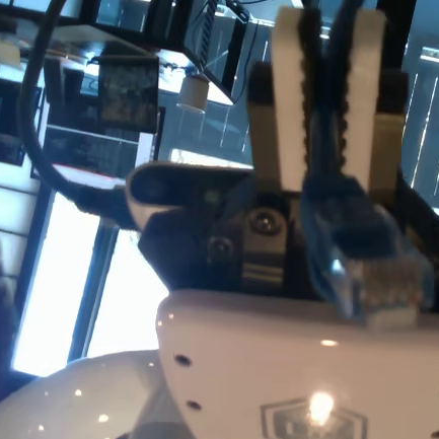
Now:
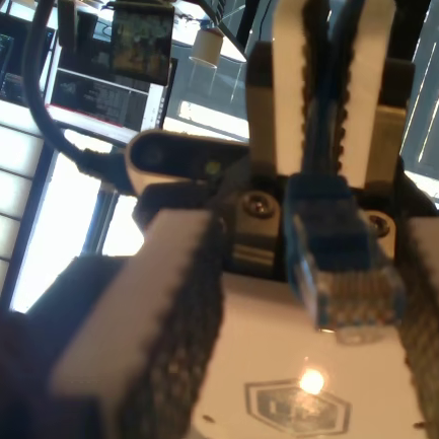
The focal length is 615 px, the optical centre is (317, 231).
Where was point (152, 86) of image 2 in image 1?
[142, 135]
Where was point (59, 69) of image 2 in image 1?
[48, 126]
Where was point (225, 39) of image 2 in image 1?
[211, 84]
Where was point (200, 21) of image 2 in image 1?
[185, 69]
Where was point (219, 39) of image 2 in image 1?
[205, 84]
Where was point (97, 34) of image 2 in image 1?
[84, 90]
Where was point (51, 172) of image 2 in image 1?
[45, 229]
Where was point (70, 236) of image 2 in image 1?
[68, 291]
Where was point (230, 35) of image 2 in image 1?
[216, 81]
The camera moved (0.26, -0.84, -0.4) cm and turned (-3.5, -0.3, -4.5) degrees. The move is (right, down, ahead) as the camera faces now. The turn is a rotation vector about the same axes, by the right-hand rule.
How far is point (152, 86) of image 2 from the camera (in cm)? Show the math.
In image 1: (142, 135)
Lens distortion: small
Corrected for the turn = (142, 135) rotated by (3.5, 0.3, 4.5) degrees = (153, 83)
Parallax in y = 83 - 86 = -3 px, too small to triangulate
Estimated depth ≈ 188.8 cm
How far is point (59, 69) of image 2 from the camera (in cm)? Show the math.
In image 1: (48, 126)
Lens distortion: small
Corrected for the turn = (48, 126) rotated by (3.5, 0.3, 4.5) degrees = (59, 66)
Parallax in y = 66 - 69 = -3 px, too small to triangulate
Estimated depth ≈ 192.4 cm
